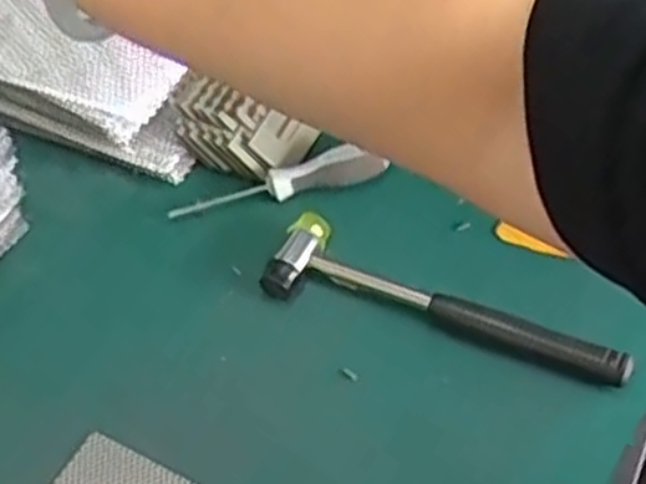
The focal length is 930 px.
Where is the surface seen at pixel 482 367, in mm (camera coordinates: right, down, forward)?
(101, 80, 580)

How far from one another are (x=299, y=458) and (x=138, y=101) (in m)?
0.275

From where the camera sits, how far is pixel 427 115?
0.336 metres

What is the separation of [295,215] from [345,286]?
0.073 m

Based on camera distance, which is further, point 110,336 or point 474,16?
point 110,336

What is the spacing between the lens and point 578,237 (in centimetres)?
31.2

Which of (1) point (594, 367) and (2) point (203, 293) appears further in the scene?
(2) point (203, 293)

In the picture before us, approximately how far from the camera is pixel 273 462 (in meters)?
0.624

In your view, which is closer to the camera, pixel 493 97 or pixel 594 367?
pixel 493 97

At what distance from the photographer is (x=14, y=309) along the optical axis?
0.658m

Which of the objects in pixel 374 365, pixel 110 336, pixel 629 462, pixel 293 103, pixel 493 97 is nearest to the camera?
pixel 493 97

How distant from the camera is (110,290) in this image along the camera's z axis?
0.657 m

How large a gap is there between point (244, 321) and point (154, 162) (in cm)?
15.2

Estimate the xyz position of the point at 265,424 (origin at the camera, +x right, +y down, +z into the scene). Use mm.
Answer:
(-37, 121, 619)

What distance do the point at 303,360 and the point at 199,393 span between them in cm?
7.5

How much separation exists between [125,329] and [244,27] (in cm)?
34.1

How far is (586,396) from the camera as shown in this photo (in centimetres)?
56.5

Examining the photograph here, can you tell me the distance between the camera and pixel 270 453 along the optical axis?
62.3cm

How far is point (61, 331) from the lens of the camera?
25.65 inches

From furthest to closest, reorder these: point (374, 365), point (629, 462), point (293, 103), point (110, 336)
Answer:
point (110, 336) → point (374, 365) → point (629, 462) → point (293, 103)

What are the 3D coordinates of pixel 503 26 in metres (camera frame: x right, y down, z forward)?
(0.061, -0.072, 0.314)

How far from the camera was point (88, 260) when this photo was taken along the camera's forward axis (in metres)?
0.668

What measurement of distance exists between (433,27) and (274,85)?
0.072 m
